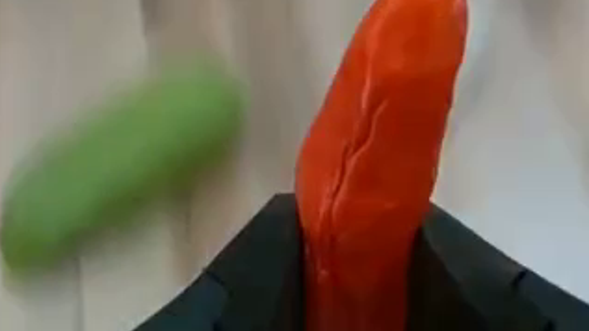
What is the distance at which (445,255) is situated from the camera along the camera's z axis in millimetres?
81

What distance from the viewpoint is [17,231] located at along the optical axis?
243mm

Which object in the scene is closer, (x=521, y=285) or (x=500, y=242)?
(x=521, y=285)

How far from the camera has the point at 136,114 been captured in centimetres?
24.7

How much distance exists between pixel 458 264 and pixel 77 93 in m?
0.272

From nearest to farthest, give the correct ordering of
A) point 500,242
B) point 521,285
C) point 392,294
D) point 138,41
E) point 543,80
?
point 521,285 → point 392,294 → point 500,242 → point 543,80 → point 138,41

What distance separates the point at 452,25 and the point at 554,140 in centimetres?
18.9

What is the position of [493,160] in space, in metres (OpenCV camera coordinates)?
(0.083, -0.002, 0.252)

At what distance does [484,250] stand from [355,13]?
22.8 centimetres

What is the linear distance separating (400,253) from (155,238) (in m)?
0.197

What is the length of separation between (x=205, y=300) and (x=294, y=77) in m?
0.226

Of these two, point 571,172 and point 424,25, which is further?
point 571,172

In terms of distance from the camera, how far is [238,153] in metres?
0.277

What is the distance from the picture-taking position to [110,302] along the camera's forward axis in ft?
0.866

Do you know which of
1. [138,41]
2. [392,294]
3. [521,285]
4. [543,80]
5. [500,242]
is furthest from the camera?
[138,41]

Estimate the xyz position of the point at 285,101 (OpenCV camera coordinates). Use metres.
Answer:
(-0.004, -0.031, 0.282)

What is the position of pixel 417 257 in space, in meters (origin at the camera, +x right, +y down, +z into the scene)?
(0.018, 0.013, 0.089)

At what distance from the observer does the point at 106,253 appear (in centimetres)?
27.2

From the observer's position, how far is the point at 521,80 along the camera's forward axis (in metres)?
0.262

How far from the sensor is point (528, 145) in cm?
25.1

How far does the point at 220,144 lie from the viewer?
250mm

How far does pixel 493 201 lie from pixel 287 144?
0.092 metres
